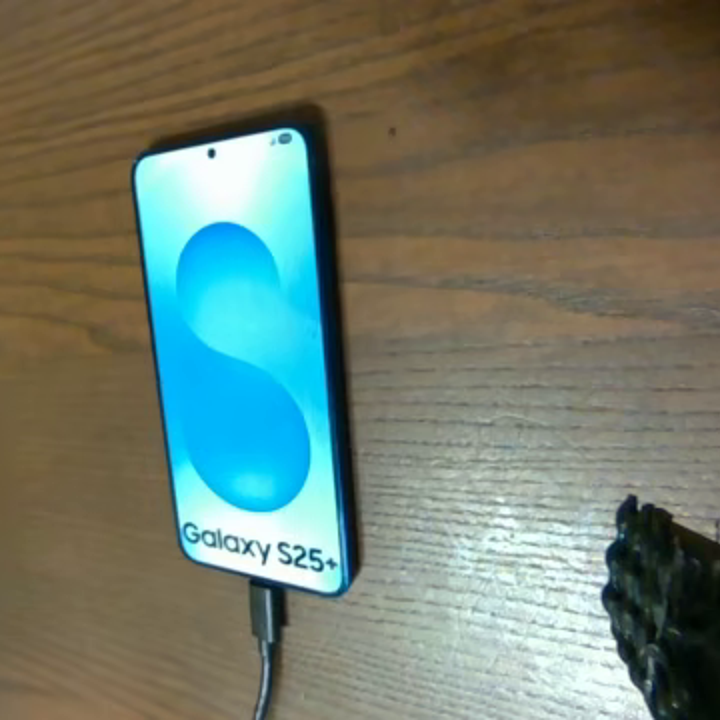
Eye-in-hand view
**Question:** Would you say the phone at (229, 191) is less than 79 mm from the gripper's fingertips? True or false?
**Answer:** false

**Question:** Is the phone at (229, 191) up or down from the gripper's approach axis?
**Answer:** up

